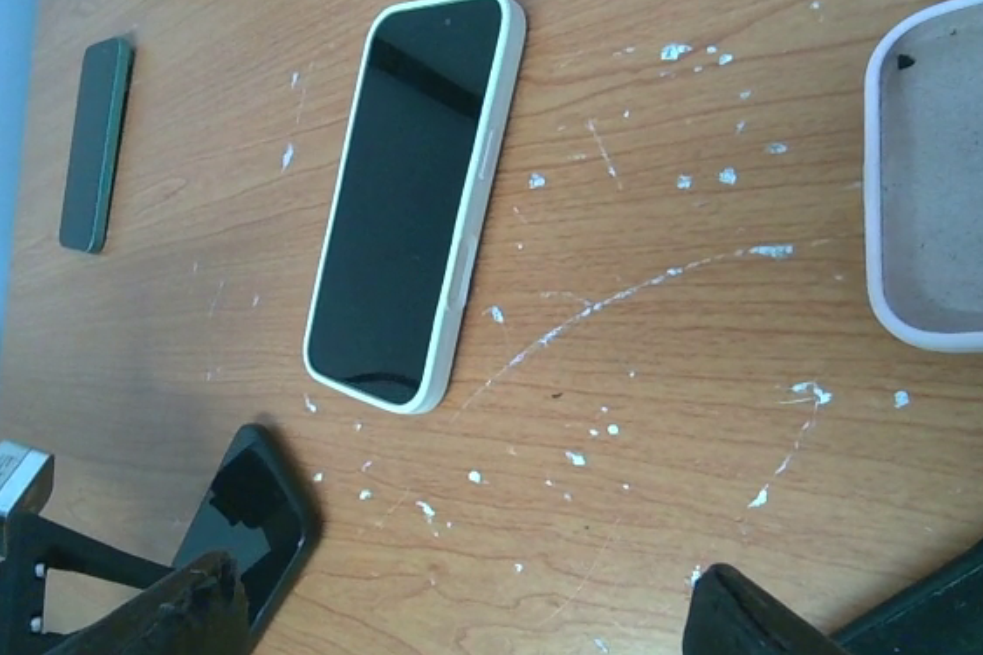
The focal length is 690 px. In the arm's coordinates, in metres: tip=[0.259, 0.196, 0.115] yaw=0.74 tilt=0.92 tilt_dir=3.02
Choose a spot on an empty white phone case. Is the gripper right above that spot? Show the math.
Empty white phone case: pixel (950, 180)
Where the gripper would land: (744, 525)
Error right in the picture ≈ 0.052 m
Error up in the picture ≈ 0.077 m
Picture right, in the arm's axes = (cos(yaw), sin(yaw)) = (cos(0.74), sin(0.74)) = (0.738, 0.674)
Picture up, in the arm's axes = (-sin(yaw), cos(yaw)) = (-0.674, 0.738)
Move = error right · picture right + error up · picture up = 0.052 · (0.738, 0.674) + 0.077 · (-0.674, 0.738) = (-0.014, 0.092) m
Goal = tip + move = (0.259, 0.196) + (-0.014, 0.092) = (0.245, 0.288) m
Distance to move = √((-0.014)² + 0.092²) = 0.093 m
Lined up (within 0.02 m)? 0.093 ≥ 0.02, so no
